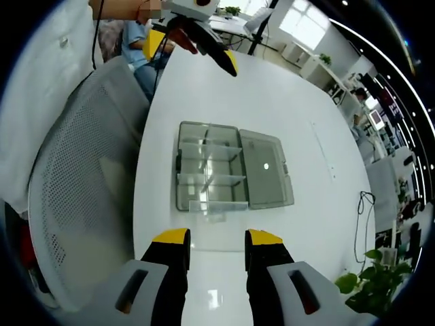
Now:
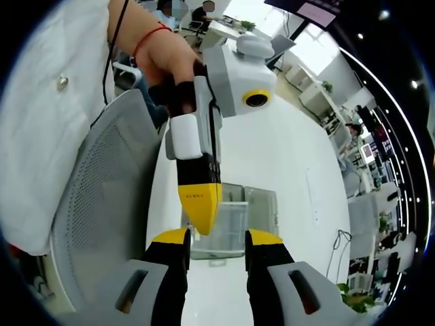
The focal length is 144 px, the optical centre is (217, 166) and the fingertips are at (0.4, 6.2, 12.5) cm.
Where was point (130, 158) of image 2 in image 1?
[117, 117]
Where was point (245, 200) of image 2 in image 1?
[242, 145]
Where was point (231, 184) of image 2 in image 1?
[224, 126]
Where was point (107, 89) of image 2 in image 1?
[95, 57]
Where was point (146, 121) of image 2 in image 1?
[133, 84]
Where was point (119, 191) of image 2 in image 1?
[105, 158]
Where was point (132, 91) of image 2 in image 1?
[118, 58]
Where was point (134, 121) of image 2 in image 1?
[121, 84]
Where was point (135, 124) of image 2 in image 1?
[122, 86]
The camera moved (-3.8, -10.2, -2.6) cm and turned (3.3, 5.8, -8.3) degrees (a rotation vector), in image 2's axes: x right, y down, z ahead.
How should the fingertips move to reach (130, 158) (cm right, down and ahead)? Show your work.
Same point in image 1: (117, 117)
Lens distortion: too large to triangulate
Depth ~ 23.9 cm
Right of the camera ~ -16.8 cm
Down from the camera ~ -1.4 cm
Offset = (right, down, depth) - fingertips = (-16.8, -1.4, 23.9) - (0.4, 6.2, 12.5) = (-17.2, -7.6, 11.4) cm
If I closed now, would that point be between the fingertips? no
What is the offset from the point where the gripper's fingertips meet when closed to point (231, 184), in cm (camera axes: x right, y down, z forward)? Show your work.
Same point in image 1: (224, 126)
Lens distortion: small
Without the rotation = (224, 126) rotated by (-3.3, -5.8, 8.3) degrees = (214, 135)
Parallax in y = 135 - 184 = -49 px
Pixels from centre = 135 - 166 = -31 px
Depth = (focal length * move down - pixels from centre * move ahead) / parallax = (144 * (-10.2) - (-31) * (-2.6)) / (-49) = (-1468.8 - 80.6) / (-49) = -1549.4 / (-49) = 31.6 cm
Right of the camera ~ 3.0 cm
Down from the camera ~ 4.1 cm
Offset = (right, down, depth) - fingertips = (3.0, 4.1, 31.6) - (0.4, 6.2, 12.5) = (2.6, -2.1, 19.1) cm
If I closed now, would that point be between the fingertips? no
